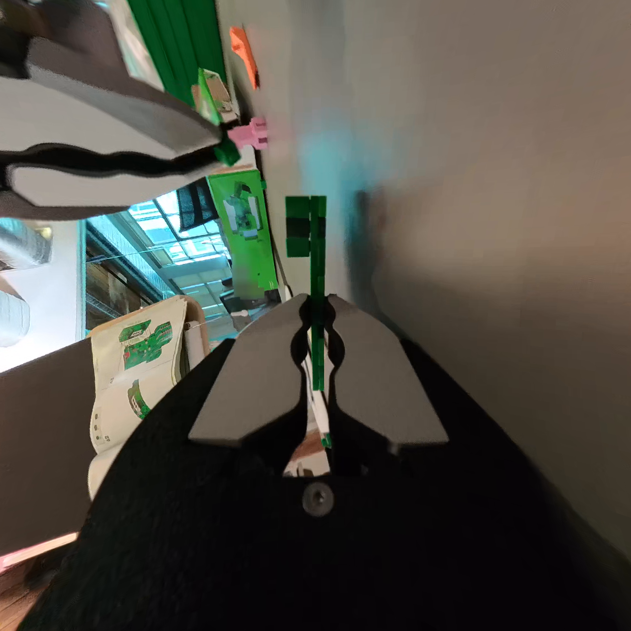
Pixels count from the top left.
Operator: How far away does pixel (210, 448) sit from the point where this was shot, in cm? Number only.
Robot: 6.2
Operator: How far away does pixel (170, 502) sit from the point where this was shot, in cm? Number only.
Robot: 5.1
Operator: How far away does pixel (393, 52) sit from the point where this was shot, in cm? Number only.
Robot: 7.1
Operator: How far away does pixel (284, 451) sit from the point where this was shot, in cm? Number only.
Robot: 7.4
Operator: How far away does pixel (11, 178) sit from the point where this was shot, in cm? Number only.
Robot: 11.0
Operator: How far away does pixel (296, 81) sit from the point where this was shot, in cm? Number only.
Robot: 15.0
